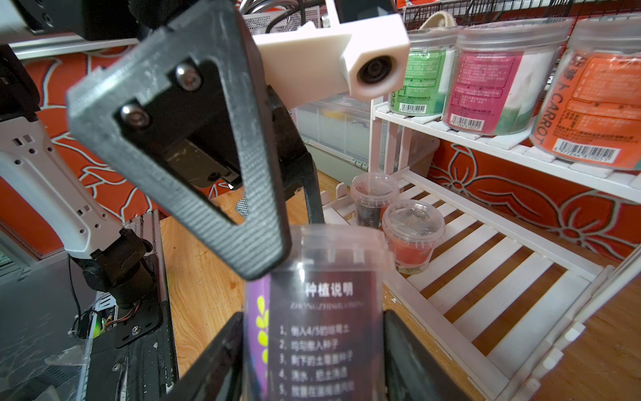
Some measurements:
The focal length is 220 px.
more distant: the point at <448, 310> or the point at <513, 371>: point at <448, 310>
white stepped shelf position in the image: <486, 243>
the point at <488, 63> observed depth (centimeters): 21
